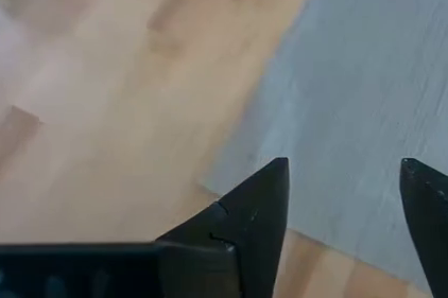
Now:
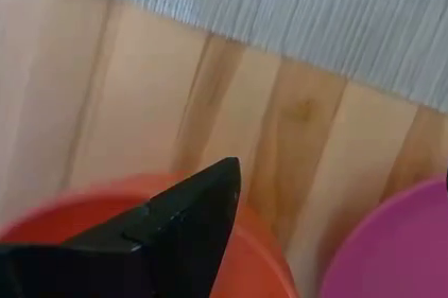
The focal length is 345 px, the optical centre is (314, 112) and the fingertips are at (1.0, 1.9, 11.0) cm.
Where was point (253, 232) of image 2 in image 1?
out of view
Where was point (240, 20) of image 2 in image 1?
[325, 226]
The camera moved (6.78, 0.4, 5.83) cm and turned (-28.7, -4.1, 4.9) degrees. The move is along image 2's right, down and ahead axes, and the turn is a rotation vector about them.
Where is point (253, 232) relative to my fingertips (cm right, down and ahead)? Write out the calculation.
Same point in image 1: out of view, so can't triangulate
Estimated depth ≈ 17.1 cm
Right of the camera = (x - centre x) × depth / focal length = (253 - 314) × 17.1 / 345 = -3.0 cm
Down from the camera = (y - centre y) × depth / focal length = (232 - 112) × 17.1 / 345 = 5.9 cm
From the fingertips = (right, down, depth) - fingertips = (-3.0, 5.9, 17.1) - (1.0, 1.9, 11.0) = (-4.0, 4.0, 6.1) cm
Between the fingers? no
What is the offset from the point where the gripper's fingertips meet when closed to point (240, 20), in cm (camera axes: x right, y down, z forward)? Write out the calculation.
Same point in image 1: (325, 226)
Lens distortion: small
Without the rotation = (325, 226) rotated by (28.7, 4.1, -4.9) degrees = (352, 46)
Parallax in x = 352 - 240 = 112 px
Pixels from centre = 352 - 314 = 38 px
Depth = (focal length × move right - pixels from centre × move ahead) / parallax = (345 × 6.78 - 38 × 5.83) / 112 = (2339.1 - 221.54) / 112 = 2117.56 / 112 = 18.9 cm
Right of the camera = (x - centre x) × depth / focal length = (240 - 314) × 18.9 / 345 = -4.1 cm
Down from the camera = (y - centre y) × depth / focal length = (20 - 112) × 18.9 / 345 = -5.0 cm
From the fingertips = (right, down, depth) - fingertips = (-4.1, -5.0, 18.9) - (1.0, 1.9, 11.0) = (-5.1, -6.9, 7.9) cm
Between the fingers? no
